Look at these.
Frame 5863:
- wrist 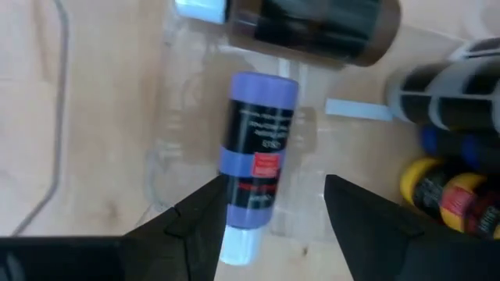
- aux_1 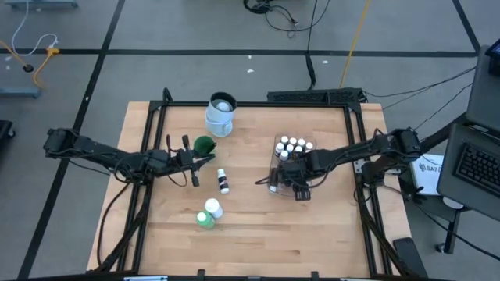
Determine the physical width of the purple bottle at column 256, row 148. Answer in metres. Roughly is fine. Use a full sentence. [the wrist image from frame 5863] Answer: The purple bottle at column 256, row 148 measures 0.03 meters across.
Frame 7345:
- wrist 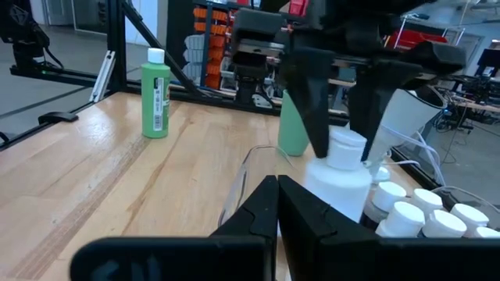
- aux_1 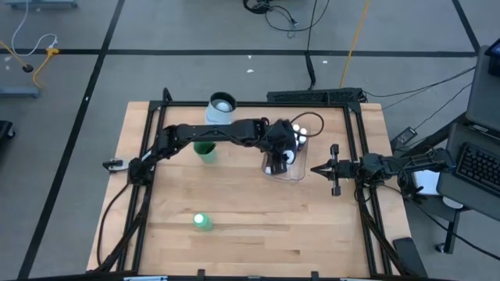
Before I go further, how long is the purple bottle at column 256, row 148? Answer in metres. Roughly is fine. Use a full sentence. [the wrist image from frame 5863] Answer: Based on the photo, the length of the purple bottle at column 256, row 148 is estimated at 0.10 meters.
